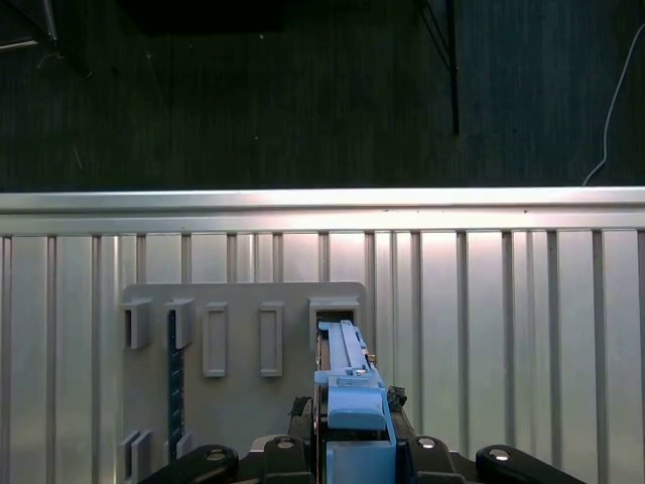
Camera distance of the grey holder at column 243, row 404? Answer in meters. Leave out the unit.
0.331
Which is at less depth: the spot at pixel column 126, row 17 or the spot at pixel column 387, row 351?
spot at pixel column 387, row 351
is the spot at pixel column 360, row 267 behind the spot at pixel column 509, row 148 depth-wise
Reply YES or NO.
NO
